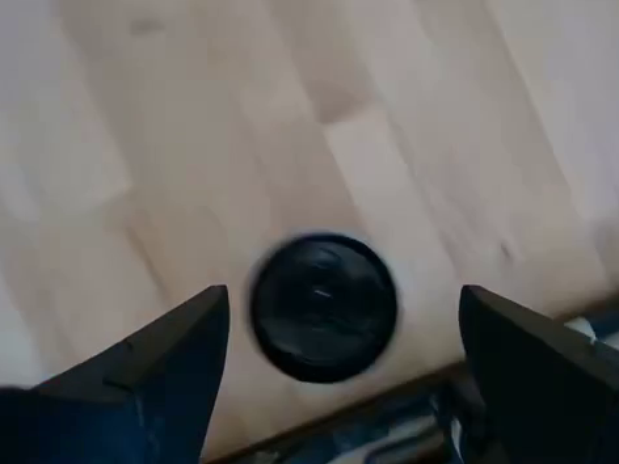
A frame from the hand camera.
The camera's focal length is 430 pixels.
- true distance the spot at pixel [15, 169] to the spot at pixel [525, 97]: 14.9 in
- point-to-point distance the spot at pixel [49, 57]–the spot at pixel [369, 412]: 13.8 in
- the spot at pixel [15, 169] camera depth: 12.7 in
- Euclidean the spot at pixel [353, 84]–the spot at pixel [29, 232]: 10.5 in
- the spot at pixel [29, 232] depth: 12.7 in
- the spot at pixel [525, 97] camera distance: 11.5 in
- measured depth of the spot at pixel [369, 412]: 11.7 in
